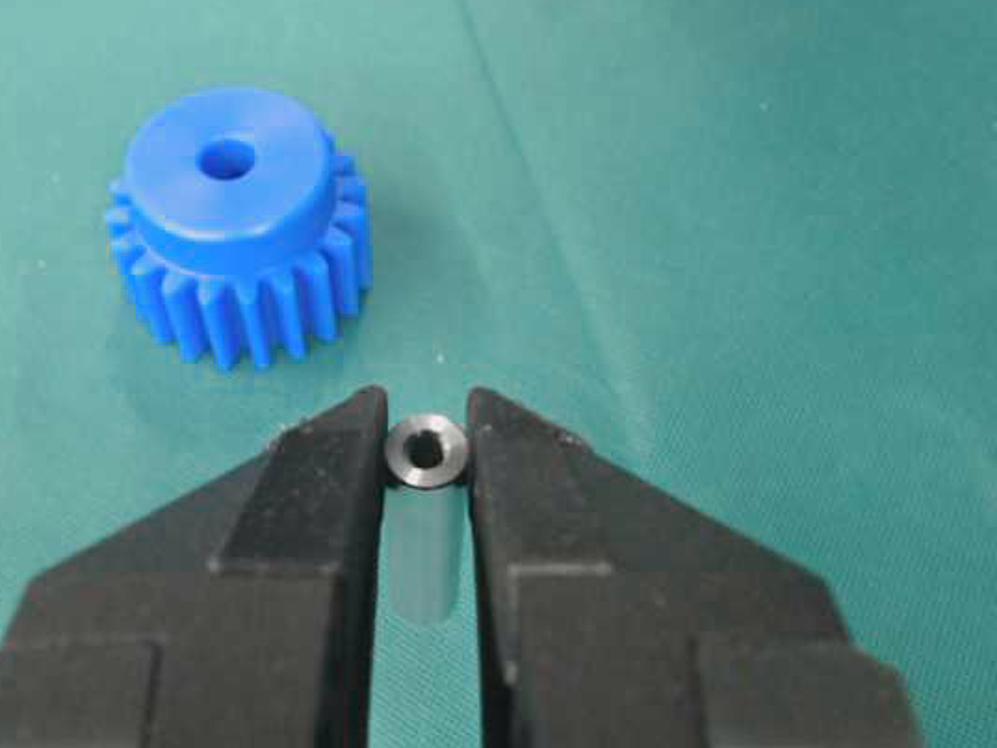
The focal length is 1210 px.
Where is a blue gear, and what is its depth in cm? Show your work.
Pixel: (236, 219)
Edges: (204, 93), (274, 348)
Span in pixels = sqrt((274 - 204)^2 + (348 - 93)^2) = 264 px
Physical span: about 6.5 cm
Depth = focal length * physical span / span in pixels = 1210 * 6.5 / 264 = 29.8 cm
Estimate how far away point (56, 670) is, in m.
0.081
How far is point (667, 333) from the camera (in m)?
0.311
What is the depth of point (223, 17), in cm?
38.1
